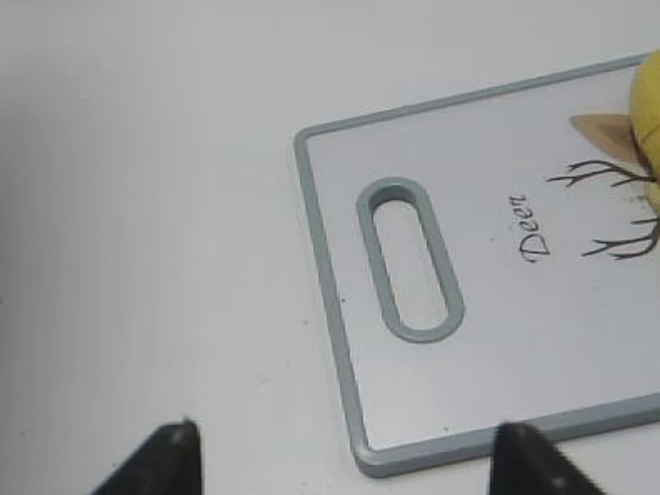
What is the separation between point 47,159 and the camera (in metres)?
0.508

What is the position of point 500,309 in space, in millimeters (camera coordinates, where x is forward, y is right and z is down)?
(387, 81, 29)

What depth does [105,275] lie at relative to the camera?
1.445ft

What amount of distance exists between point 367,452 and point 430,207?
0.144 metres

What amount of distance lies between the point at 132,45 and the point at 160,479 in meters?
0.518

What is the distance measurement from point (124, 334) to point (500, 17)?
12.36 inches

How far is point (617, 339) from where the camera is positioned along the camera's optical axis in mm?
369

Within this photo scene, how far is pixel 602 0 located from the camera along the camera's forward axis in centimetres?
53.5

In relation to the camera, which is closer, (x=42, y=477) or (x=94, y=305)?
(x=42, y=477)

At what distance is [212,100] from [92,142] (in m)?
0.079

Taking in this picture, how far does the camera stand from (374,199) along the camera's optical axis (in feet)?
1.461

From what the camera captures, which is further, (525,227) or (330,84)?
(330,84)

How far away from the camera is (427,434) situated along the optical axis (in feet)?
1.151

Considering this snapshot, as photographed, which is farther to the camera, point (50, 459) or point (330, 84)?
point (330, 84)

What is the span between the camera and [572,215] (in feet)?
1.370

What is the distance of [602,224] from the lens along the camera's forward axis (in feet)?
1.349

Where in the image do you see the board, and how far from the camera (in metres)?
[365,377], 0.373 metres

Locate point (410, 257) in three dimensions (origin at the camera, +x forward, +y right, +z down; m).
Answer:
(0.417, 0.041, 0.005)
